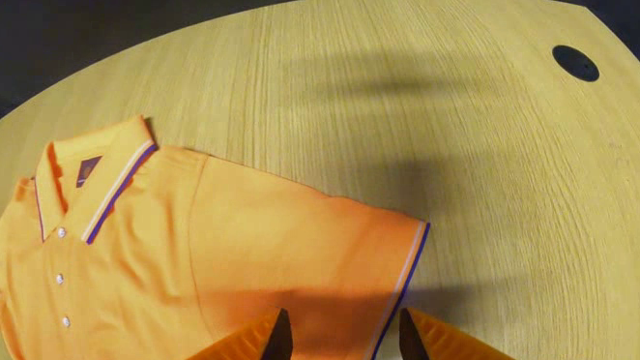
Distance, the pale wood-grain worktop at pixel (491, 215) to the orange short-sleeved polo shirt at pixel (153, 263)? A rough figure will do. 221 mm
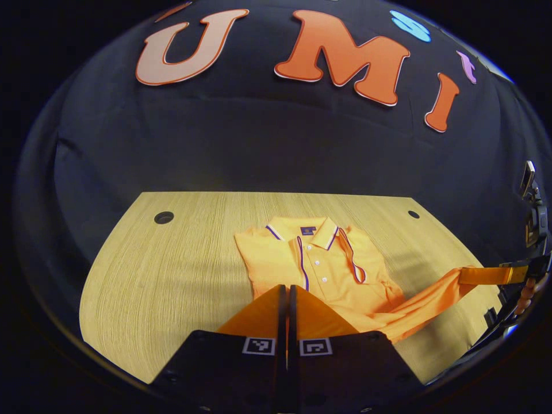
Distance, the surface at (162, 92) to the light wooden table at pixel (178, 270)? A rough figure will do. 499 mm
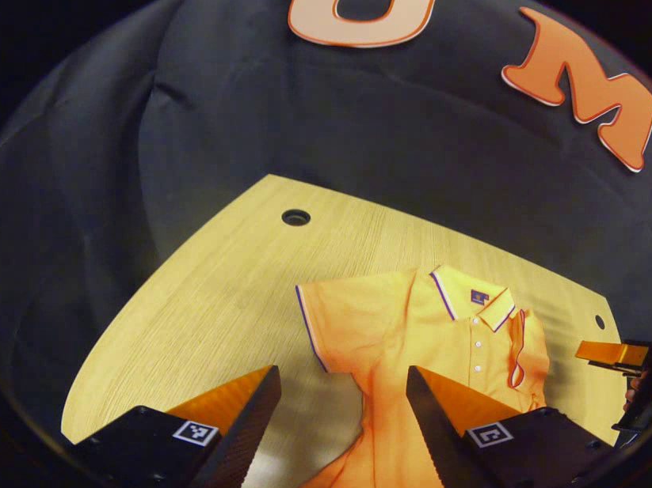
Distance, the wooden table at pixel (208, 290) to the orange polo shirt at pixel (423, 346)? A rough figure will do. 301 mm
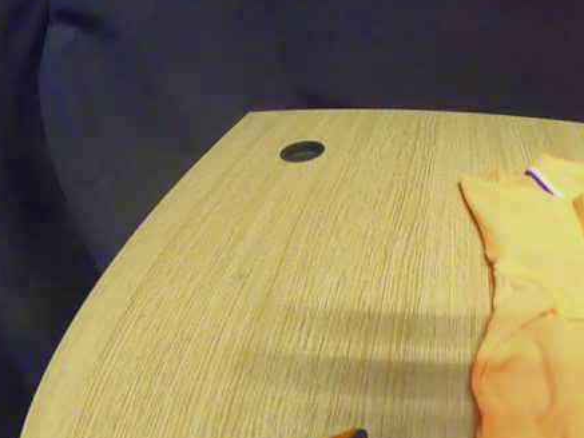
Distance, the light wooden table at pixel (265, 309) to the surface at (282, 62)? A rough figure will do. 442 mm
